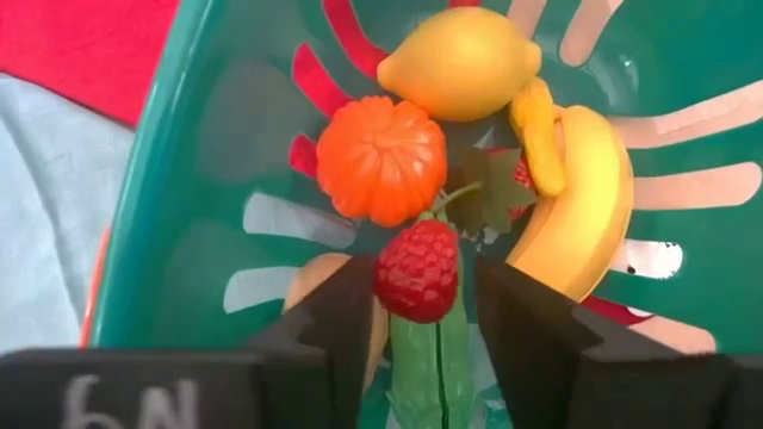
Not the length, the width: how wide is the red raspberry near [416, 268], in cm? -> roughly 2.1 cm
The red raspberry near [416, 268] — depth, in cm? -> That's 9.8 cm.
